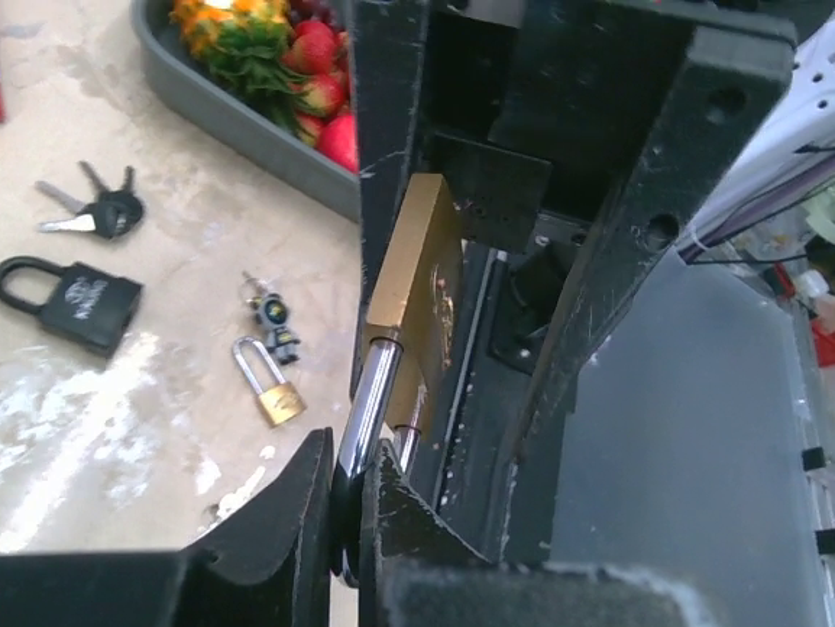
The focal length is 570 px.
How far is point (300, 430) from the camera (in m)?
0.435
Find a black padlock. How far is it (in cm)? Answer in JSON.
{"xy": [90, 307], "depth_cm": 37.3}
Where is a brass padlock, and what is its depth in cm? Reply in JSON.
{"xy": [280, 401], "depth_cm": 42.6}
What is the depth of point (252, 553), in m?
0.073
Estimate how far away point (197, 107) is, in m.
0.483
